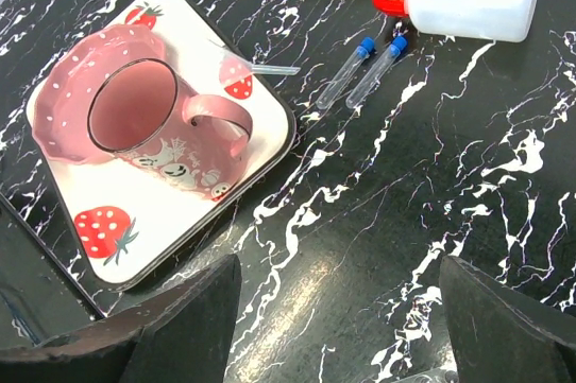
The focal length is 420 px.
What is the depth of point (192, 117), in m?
0.319
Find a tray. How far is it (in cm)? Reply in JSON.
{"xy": [114, 191], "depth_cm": 46.6}
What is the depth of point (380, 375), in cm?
32.4
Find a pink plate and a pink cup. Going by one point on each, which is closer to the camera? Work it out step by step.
Pink plate: at (74, 80), depth ~ 53.7 cm
Pink cup: at (185, 137), depth ~ 33.4 cm
Comparison: 33.4 < 53.7
Closer to the camera: pink cup
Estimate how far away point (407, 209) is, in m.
0.363
